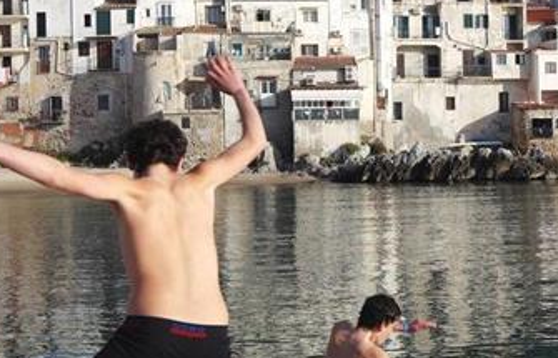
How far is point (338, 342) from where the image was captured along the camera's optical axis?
782 cm

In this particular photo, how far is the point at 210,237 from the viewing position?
21.2ft

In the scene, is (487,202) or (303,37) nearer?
(487,202)

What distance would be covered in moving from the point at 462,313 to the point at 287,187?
4730 centimetres

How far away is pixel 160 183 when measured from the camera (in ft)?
21.0

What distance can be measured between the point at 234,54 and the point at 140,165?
230ft

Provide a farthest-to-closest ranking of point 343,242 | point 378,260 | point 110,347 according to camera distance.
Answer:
point 343,242 → point 378,260 → point 110,347

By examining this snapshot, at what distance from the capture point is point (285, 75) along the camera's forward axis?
2967 inches

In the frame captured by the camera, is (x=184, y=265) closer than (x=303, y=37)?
Yes

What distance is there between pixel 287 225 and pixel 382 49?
38.9m

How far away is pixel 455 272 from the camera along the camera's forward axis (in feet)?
85.2

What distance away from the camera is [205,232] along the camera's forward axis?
6.47 meters

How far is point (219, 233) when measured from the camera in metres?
39.5

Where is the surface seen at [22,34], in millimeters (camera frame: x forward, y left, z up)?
(78979, 16343, 9316)

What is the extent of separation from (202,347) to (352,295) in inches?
653

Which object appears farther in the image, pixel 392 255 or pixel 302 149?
pixel 302 149

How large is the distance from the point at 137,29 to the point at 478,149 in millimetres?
23170

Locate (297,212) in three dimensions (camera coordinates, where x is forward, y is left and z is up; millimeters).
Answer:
(47363, -734, -1312)

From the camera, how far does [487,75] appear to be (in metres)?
78.7

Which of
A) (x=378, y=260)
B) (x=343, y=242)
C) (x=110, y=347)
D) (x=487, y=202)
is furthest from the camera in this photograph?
(x=487, y=202)

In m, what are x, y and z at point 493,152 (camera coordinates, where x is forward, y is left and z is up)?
(70.49, -12.79, 1.59)

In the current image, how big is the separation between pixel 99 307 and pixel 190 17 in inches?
2279

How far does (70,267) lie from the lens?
29.1 meters
